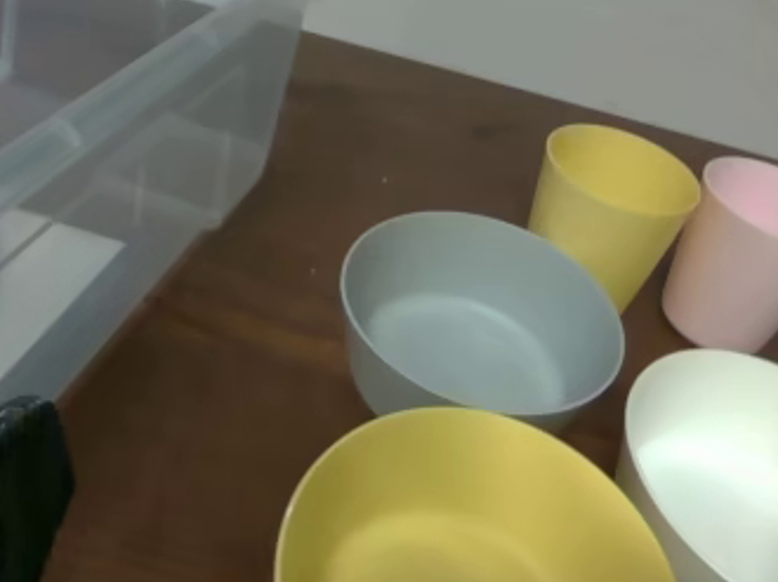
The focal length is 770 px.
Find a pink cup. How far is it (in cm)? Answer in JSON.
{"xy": [767, 239], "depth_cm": 34.1}
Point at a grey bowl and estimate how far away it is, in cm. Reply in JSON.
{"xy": [484, 321], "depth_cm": 36.6}
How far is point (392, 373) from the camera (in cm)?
28.6
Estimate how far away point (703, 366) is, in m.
0.313
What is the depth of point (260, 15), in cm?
29.6
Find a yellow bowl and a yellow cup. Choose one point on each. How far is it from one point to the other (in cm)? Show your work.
Yellow bowl: pixel (458, 519), depth ~ 27.0 cm
Yellow cup: pixel (609, 156), depth ~ 39.2 cm
Difference across the image ~ 15.7 cm
Depth difference = 39.2 - 27.0 = 12.2 cm
Distance = sqrt(difference across the image**2 + depth difference**2) = sqrt(15.7**2 + 12.2**2) = 19.9 cm
